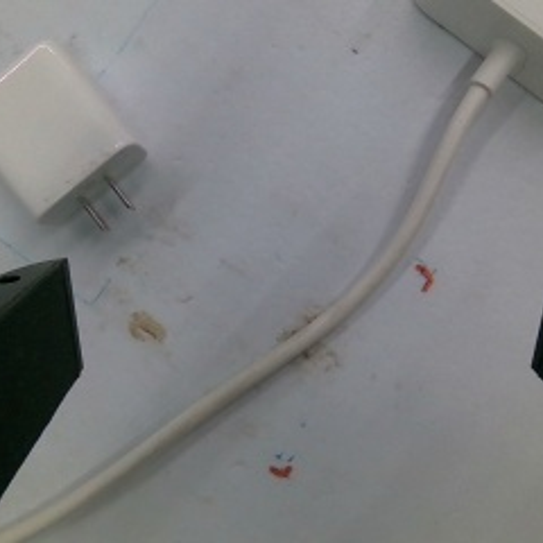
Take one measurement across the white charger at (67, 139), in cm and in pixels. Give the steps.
Actual size ≈ 4.5 cm
Edges: (10, 185), (109, 106)
Size in the image = √((109 − 10)² + (185 − 106)²) = 127 px
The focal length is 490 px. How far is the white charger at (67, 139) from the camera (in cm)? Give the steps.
Distance from the camera = focal length × actual size ÷ size in the image = 490 × 4.5 ÷ 127 = 17.4 cm
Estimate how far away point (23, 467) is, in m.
0.201
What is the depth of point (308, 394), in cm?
19.7
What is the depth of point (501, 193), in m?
0.193
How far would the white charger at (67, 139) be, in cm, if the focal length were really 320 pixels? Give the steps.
Distance from the camera = focal length × actual size ÷ size in the image = 320 × 4.5 ÷ 127 = 11.3 cm
